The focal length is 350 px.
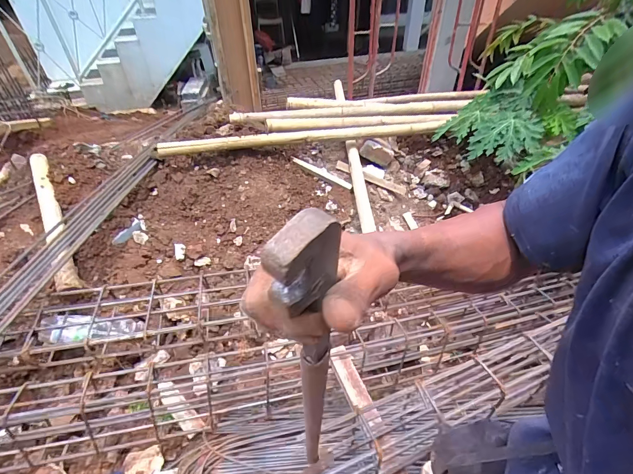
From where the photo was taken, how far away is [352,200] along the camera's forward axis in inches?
64.06

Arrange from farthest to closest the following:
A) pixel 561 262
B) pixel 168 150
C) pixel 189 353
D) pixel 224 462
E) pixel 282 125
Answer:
pixel 282 125 → pixel 168 150 → pixel 189 353 → pixel 224 462 → pixel 561 262

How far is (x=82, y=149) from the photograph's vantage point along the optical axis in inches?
60.63

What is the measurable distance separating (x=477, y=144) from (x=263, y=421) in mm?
1298

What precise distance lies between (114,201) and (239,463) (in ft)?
3.649

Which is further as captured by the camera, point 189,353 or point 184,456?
point 189,353

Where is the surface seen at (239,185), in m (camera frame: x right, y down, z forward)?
(-0.349, -0.235, 1.580)

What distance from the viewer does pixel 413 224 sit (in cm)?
169.4

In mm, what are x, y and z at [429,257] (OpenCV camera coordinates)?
(96, 17, 293)

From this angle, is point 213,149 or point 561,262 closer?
point 561,262

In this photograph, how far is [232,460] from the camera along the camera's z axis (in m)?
1.072

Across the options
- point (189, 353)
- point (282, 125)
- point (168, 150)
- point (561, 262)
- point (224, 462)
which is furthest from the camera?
point (282, 125)

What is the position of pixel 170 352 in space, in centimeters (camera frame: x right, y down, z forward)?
(-52.4, 41.5, 124.2)

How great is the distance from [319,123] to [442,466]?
4.930 feet

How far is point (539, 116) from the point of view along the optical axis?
4.347ft

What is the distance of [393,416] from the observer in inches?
34.54

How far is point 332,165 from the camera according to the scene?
5.625ft

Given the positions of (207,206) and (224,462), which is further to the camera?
(207,206)

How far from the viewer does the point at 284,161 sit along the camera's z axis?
1676 mm

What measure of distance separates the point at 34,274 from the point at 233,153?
0.874 metres

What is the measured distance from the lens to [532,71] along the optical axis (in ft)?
4.513

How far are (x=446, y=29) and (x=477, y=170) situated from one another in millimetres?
1165

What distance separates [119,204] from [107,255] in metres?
0.237
